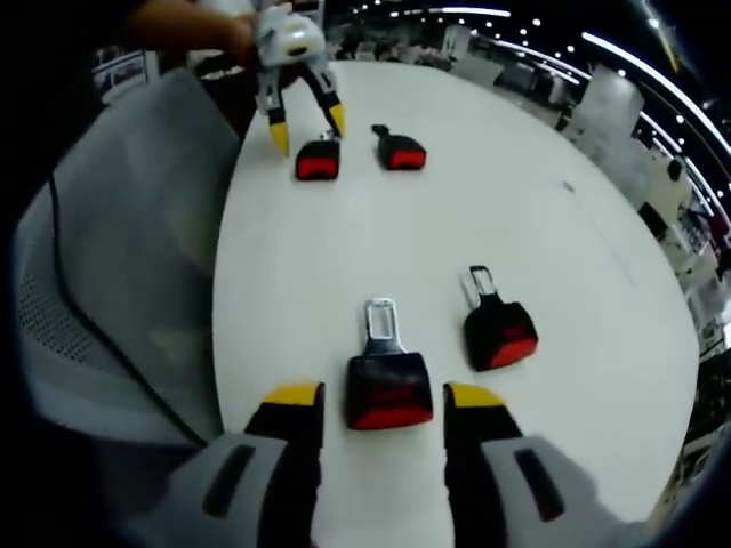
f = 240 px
**Question:** how much farther is point 379,195 compared to point 533,308
**Answer:** 5.9cm.

**Question:** how much farther is point 265,199 compared to point 444,331
**Answer:** 6.1cm.

**Question:** how much farther is point 552,171 compared to point 223,249
**Answer:** 20.0cm.

**Question:** Not the pixel distance, the real one: how far is point 444,331 from point 265,199?
**Answer:** 22.2cm.

**Question:** What is the depth value of point 557,359?
**Answer:** 16.6cm.

**Question:** Find the real distance, not the image one, between point 557,359 and point 379,195.
**Answer:** 24.7cm.

**Question:** How far do you reckon point 533,308 is from point 223,249?
**Answer:** 30.0cm.

